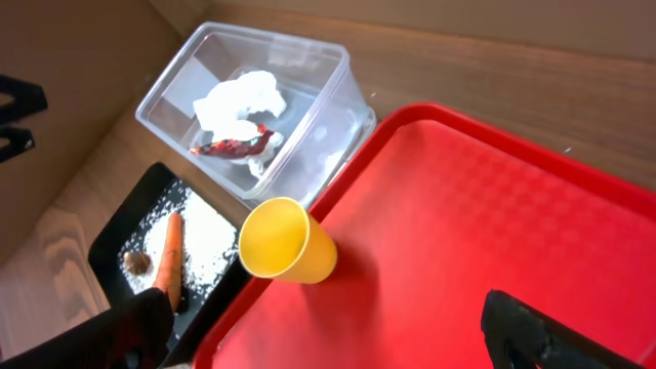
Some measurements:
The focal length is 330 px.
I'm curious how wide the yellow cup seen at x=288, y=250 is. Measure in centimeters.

9.4 centimetres

